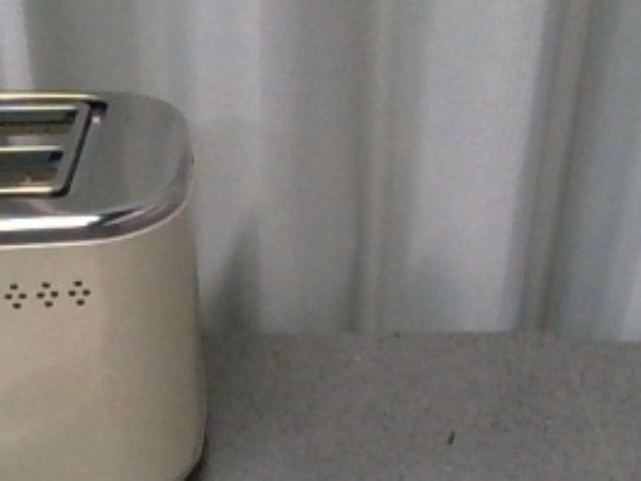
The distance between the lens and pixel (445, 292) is 658 millimeters.
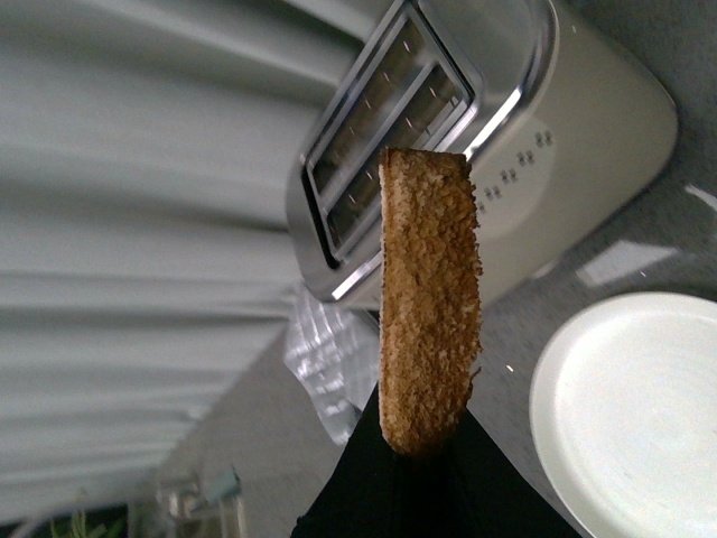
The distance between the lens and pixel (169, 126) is 382 millimeters.
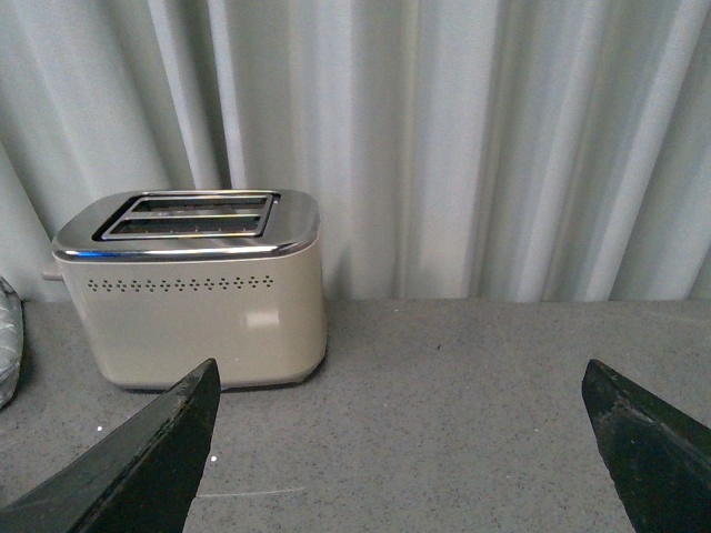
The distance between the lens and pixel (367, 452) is 416 millimeters.
